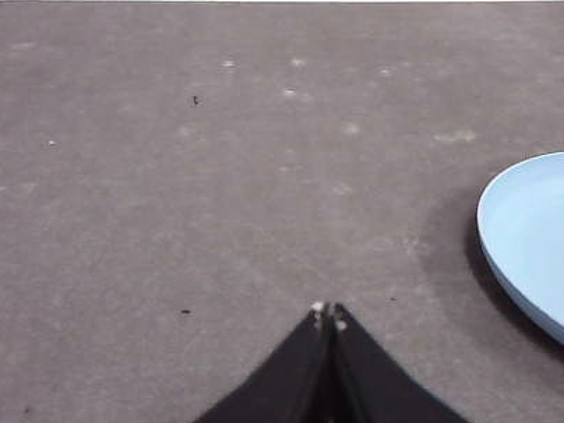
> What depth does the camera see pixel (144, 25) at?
The camera is 66.6 cm from pixel (144, 25).
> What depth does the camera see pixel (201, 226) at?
The camera is 36.5 cm from pixel (201, 226).
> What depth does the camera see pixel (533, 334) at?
The camera is 29.3 cm from pixel (533, 334).
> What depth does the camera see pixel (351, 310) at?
The camera is 30.6 cm from pixel (351, 310).
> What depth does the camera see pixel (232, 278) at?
The camera is 32.7 cm from pixel (232, 278).
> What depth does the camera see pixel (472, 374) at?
The camera is 27.3 cm from pixel (472, 374).
